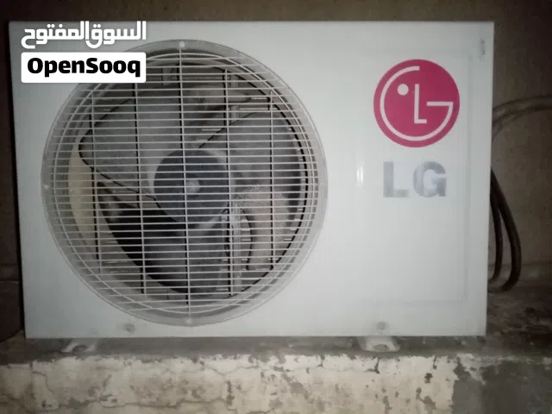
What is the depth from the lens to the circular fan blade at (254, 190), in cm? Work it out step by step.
Edges: (234, 121), (285, 253)
True size across the line of sight: about 23.8 cm
Apparent size = sqrt((285 - 234)^2 + (253 - 121)^2) = 142 px
Focal length: about 410 px
Distance from the camera = focal length * true size / apparent size = 410 * 23.8 / 142 = 68.7 cm
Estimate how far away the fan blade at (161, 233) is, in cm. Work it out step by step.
Edges: (102, 212), (225, 254)
True size across the line of sight: about 22.0 cm
Apparent size = sqrt((225 - 102)^2 + (254 - 212)^2) = 130 px
Distance from the camera = focal length * true size / apparent size = 410 * 22.0 / 130 = 69.4 cm
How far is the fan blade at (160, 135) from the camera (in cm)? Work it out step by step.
Edges: (113, 181), (213, 85)
True size across the line of sight: about 23.0 cm
Apparent size = sqrt((213 - 113)^2 + (181 - 85)^2) = 139 px
Distance from the camera = focal length * true size / apparent size = 410 * 23.0 / 139 = 67.8 cm
